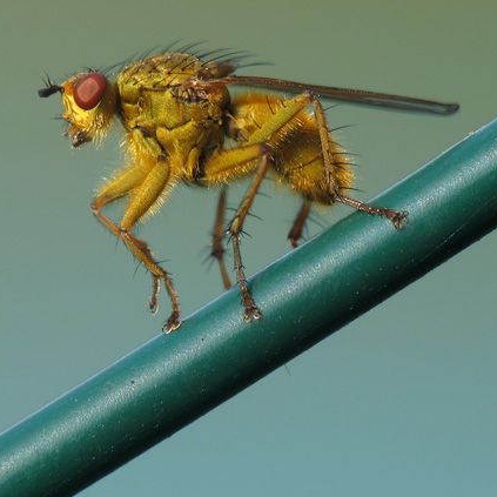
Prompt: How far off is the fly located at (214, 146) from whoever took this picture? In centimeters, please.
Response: 4.4

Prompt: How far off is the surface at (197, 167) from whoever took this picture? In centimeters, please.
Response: 4.4

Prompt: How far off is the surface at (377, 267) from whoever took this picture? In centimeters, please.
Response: 3.0

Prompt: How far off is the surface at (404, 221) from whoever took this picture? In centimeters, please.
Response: 3.0

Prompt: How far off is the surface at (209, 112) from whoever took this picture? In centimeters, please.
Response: 4.4

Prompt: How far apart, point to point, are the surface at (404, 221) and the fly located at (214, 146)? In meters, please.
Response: 0.015

